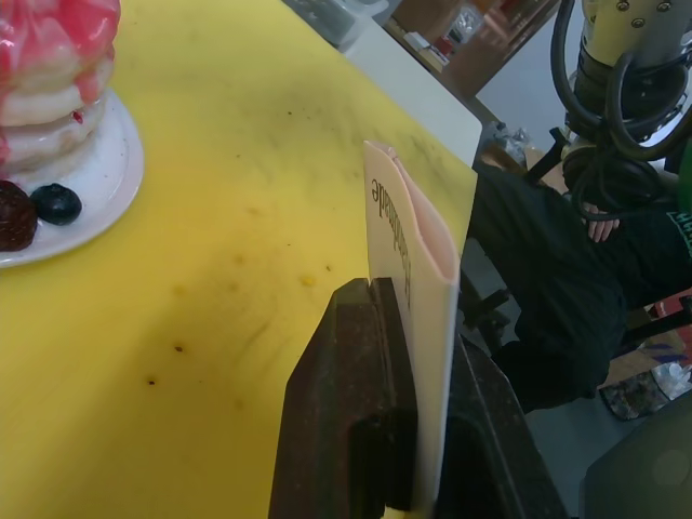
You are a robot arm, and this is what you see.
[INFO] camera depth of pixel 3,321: 11.9 centimeters
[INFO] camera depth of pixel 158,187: 17.8 centimeters
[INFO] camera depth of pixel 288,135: 25.8 centimeters
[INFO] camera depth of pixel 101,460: 11.4 centimeters
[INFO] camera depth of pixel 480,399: 6.2 centimeters
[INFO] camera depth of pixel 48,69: 11.6 centimeters
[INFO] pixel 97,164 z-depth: 15.2 centimeters
